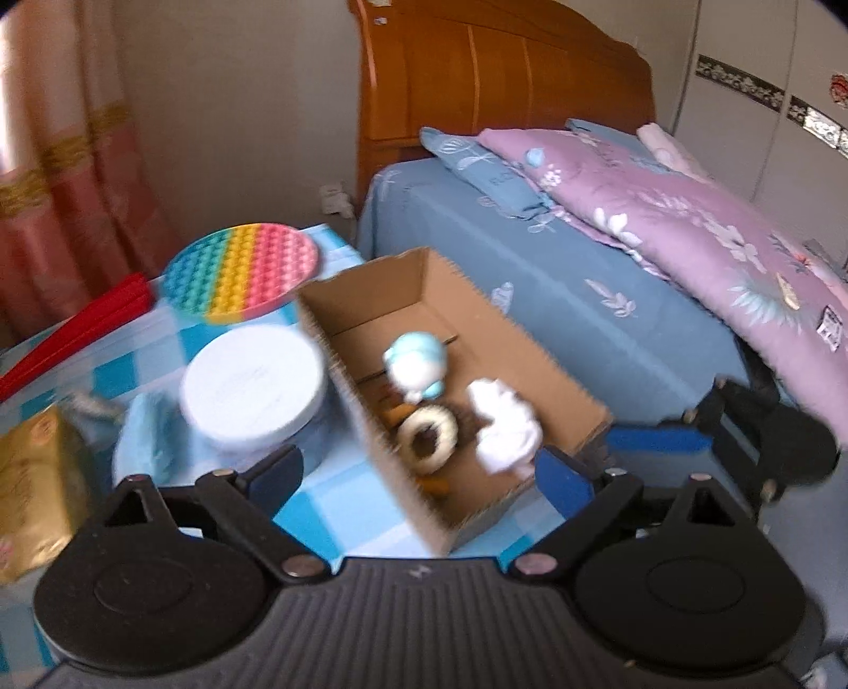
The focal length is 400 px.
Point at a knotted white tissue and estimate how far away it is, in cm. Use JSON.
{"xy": [508, 443], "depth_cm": 25.0}
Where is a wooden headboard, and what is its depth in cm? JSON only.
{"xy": [449, 65], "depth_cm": 94.3}
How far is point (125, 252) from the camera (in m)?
0.580
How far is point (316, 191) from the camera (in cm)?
117.0
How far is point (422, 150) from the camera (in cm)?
106.3
